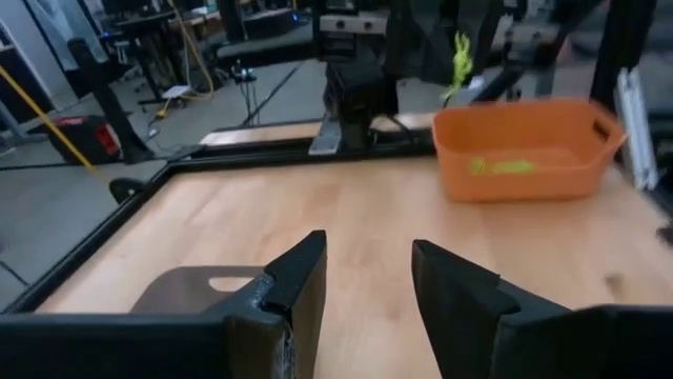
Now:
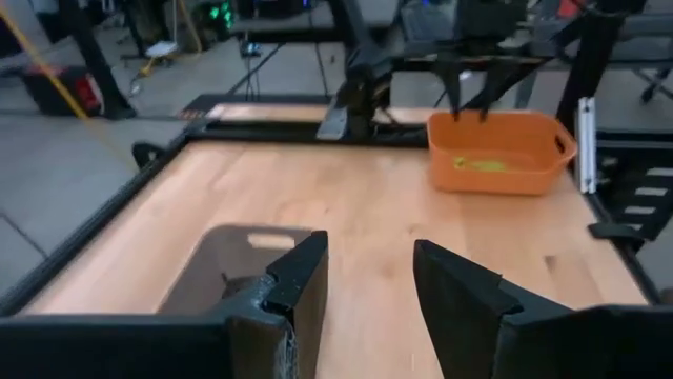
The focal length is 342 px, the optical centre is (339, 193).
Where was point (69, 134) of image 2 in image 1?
[91, 180]
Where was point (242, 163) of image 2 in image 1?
[226, 192]
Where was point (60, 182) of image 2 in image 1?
[80, 228]
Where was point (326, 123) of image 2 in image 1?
[319, 138]
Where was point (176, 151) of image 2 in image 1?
[158, 184]
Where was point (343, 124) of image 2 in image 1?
[338, 137]
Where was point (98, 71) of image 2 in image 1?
[114, 118]
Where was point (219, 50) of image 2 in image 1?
[231, 86]
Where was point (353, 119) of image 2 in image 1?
[348, 129]
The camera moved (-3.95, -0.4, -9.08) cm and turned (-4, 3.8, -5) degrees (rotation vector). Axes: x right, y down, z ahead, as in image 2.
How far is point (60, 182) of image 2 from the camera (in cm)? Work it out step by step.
Same point in image 1: (80, 228)
Lens distortion: small
Corrected for the turn = (80, 228) rotated by (4, -3.8, 5) degrees = (42, 180)
Disparity in x = 42 - 60 = -18 px
Pixels from centre = 42 - 339 = -297 px
Depth = (focal length * move right - pixels from centre * move ahead) / disparity = (342 * (-3.95) - (-297) * (-9.08)) / (-18) = (-1350.9 - 2696.76) / (-18) = -4047.66 / (-18) = 224.9 cm
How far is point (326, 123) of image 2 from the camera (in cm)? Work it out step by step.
Same point in image 1: (319, 138)
Lens distortion: small
Corrected for the turn = (319, 138) rotated by (4, -3.8, 5) degrees = (302, 110)
Disparity in x = 302 - 326 = -24 px
Pixels from centre = 302 - 339 = -37 px
Depth = (focal length * move right - pixels from centre * move ahead) / disparity = (342 * (-3.95) - (-37) * (-9.08)) / (-24) = (-1350.9 - 335.96) / (-24) = -1686.86 / (-24) = 70.3 cm
